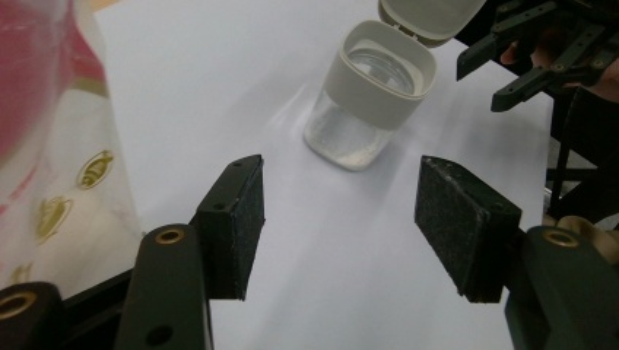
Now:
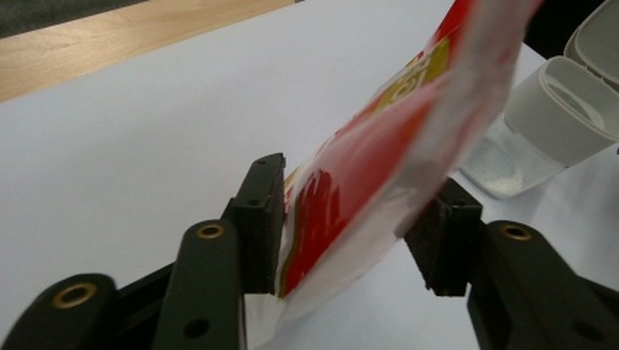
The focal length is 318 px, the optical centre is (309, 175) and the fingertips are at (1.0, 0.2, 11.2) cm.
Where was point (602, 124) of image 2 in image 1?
[421, 79]
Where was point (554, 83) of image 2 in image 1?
[374, 47]
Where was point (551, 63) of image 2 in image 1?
[355, 30]
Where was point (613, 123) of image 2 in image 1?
[428, 78]
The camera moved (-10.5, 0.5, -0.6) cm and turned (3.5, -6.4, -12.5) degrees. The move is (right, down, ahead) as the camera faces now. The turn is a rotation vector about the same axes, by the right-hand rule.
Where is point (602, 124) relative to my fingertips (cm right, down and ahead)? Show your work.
Match in image 1: (421, 79)
Lens distortion: small
Corrected for the turn = (421, 79) rotated by (-3.5, 6.4, 12.5) degrees = (478, 127)
Disparity in x = 478 − 602 = -124 px
Pixels from centre = 478 − 309 = 169 px
Depth = (focal length × move right − pixels from centre × move ahead) ÷ disparity = (318 × (-10.5) − 169 × (-0.6)) ÷ (-124) = (-3339 − (-101.4)) ÷ (-124) = -3237.6 ÷ (-124) = 26.1 cm
Right of the camera ≈ 24.3 cm
Down from the camera ≈ -4.2 cm
Offset = (right, down, depth) − fingertips = (24.3, -4.2, 26.1) − (1.0, 0.2, 11.2) = (23.3, -4.4, 14.9) cm
Would closing now pinch that exact spot? no
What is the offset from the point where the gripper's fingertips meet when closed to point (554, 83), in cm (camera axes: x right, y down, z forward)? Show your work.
Match in image 1: (374, 47)
Lens distortion: small
Corrected for the turn = (374, 47) rotated by (-3.5, 6.4, 12.5) degrees = (435, 86)
Disparity in x = 435 − 554 = -119 px
Pixels from centre = 435 − 309 = 126 px
Depth = (focal length × move right − pixels from centre × move ahead) ÷ disparity = (318 × (-10.5) − 126 × (-0.6)) ÷ (-119) = (-3339 − (-75.6)) ÷ (-119) = -3263.4 ÷ (-119) = 27.4 cm
Right of the camera ≈ 21.3 cm
Down from the camera ≈ -8.0 cm
Offset = (right, down, depth) − fingertips = (21.3, -8.0, 27.4) − (1.0, 0.2, 11.2) = (20.3, -8.2, 16.2) cm
Would closing now pinch that exact spot? no
